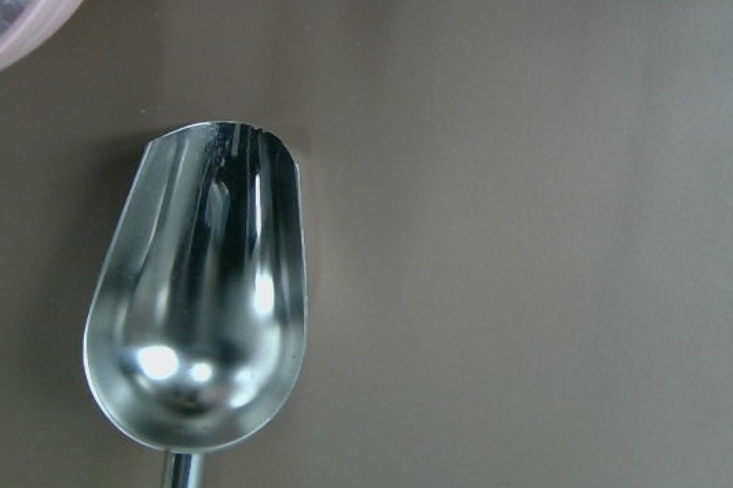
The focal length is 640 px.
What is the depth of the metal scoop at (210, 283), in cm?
28.4
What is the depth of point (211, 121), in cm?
30.4
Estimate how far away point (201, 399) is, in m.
0.290
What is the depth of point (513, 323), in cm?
33.3
